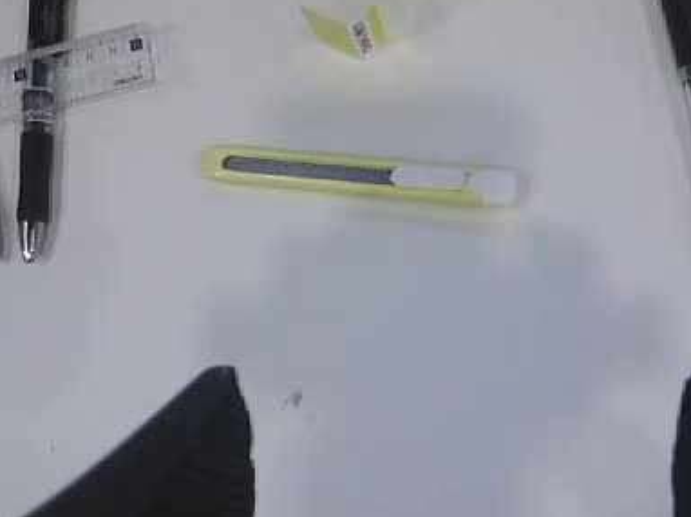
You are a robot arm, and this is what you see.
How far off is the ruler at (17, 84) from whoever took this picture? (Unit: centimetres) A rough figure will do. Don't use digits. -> Thirty-seven centimetres
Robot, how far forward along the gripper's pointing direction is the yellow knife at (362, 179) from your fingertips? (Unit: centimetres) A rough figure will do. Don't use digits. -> Twenty-two centimetres
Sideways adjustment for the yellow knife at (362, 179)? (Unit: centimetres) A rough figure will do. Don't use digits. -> Left three centimetres
